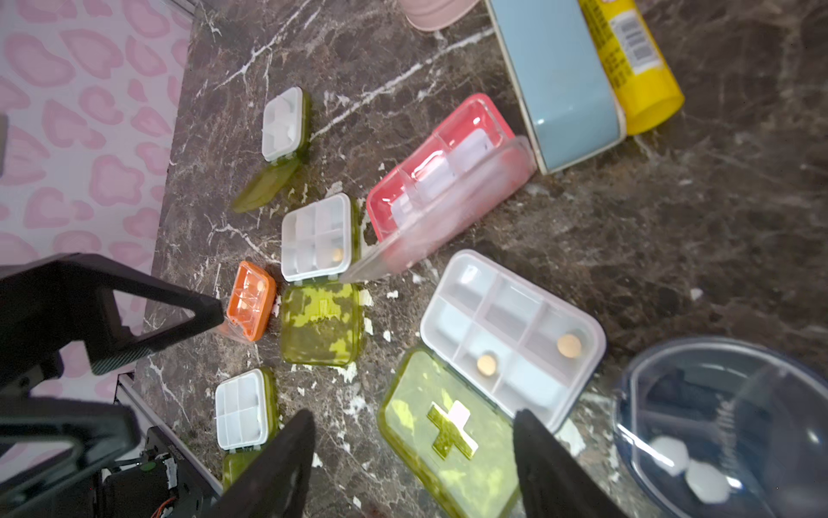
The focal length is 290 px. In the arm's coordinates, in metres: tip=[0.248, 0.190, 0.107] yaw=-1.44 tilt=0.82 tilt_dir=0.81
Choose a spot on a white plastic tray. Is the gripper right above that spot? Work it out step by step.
White plastic tray: at (510, 331)
Where the gripper would land: (495, 375)
Error right in the picture ~ 0.009 m
Error up in the picture ~ 0.024 m
Picture right, in the arm's axes = (cos(yaw), sin(yaw)) = (cos(-1.44), sin(-1.44)) = (0.130, -0.991)
Picture up, in the arm's axes = (-sin(yaw), cos(yaw)) = (0.991, 0.130)
Move = error right * picture right + error up * picture up = 0.009 * (0.130, -0.991) + 0.024 * (0.991, 0.130) = (0.025, -0.006) m
Target = tip + move = (0.248, 0.190) + (0.025, -0.006) = (0.273, 0.184) m
Length of the move = sqrt(0.025**2 + (-0.006)**2) = 0.026 m
Lined up (within 0.02 m)? 0.026 >= 0.02, so no
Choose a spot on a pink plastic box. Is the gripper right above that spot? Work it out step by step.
Pink plastic box: at (447, 170)
Where the gripper would land: (495, 375)
Error right in the picture ~ -0.033 m
Error up in the picture ~ 0.126 m
Picture right, in the arm's axes = (cos(yaw), sin(yaw)) = (cos(-1.44), sin(-1.44)) = (0.130, -0.991)
Picture up, in the arm's axes = (-sin(yaw), cos(yaw)) = (0.991, 0.130)
Move = error right * picture right + error up * picture up = -0.033 * (0.130, -0.991) + 0.126 * (0.991, 0.130) = (0.121, 0.049) m
Target = tip + move = (0.248, 0.190) + (0.121, 0.049) = (0.369, 0.239) m
Length of the move = sqrt(0.121**2 + 0.049**2) = 0.131 m
Lined up (within 0.02 m)? 0.131 >= 0.02, so no
